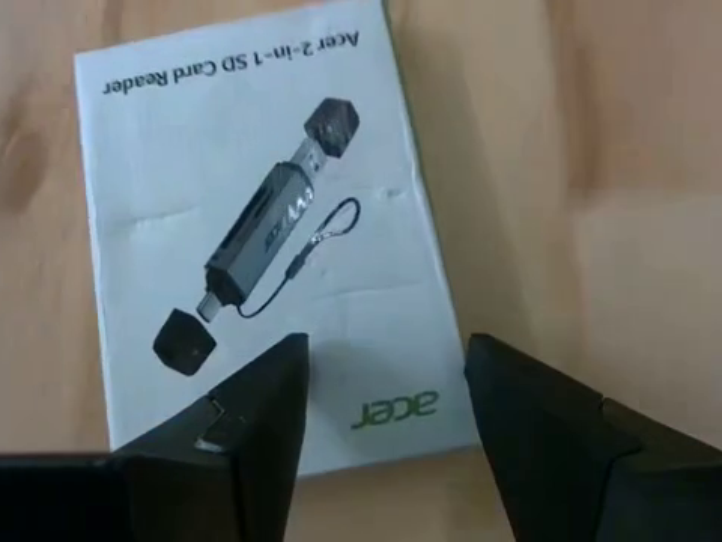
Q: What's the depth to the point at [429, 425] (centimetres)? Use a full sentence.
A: The distance between the lens and the point at [429, 425] is 10.2 cm.
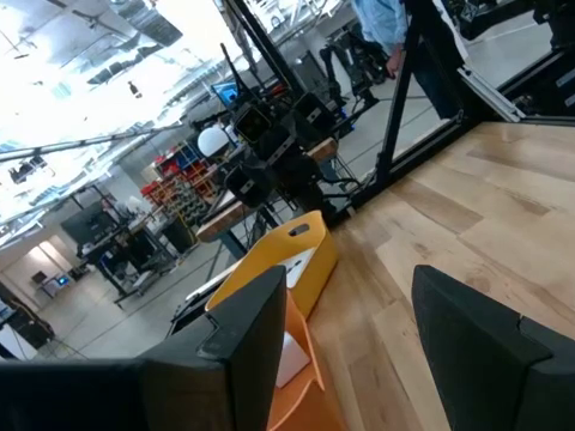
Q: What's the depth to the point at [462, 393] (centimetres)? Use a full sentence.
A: The distance between the lens and the point at [462, 393] is 7.3 cm.
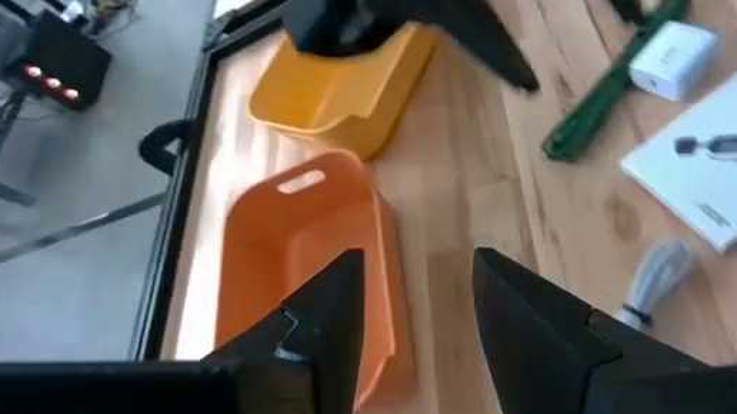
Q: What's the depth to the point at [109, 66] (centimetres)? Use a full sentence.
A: The distance between the lens and the point at [109, 66] is 357.0 cm.
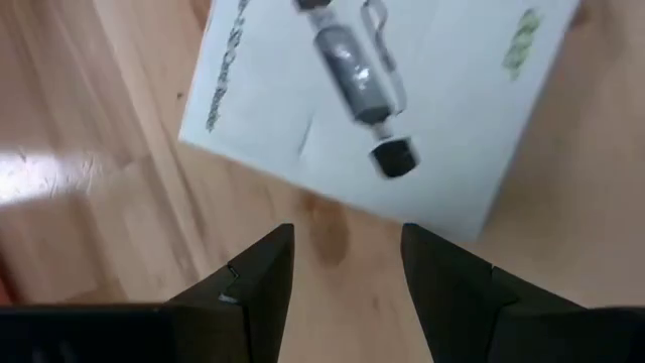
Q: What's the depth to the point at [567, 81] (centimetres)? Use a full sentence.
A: The distance between the lens and the point at [567, 81] is 10.8 cm.
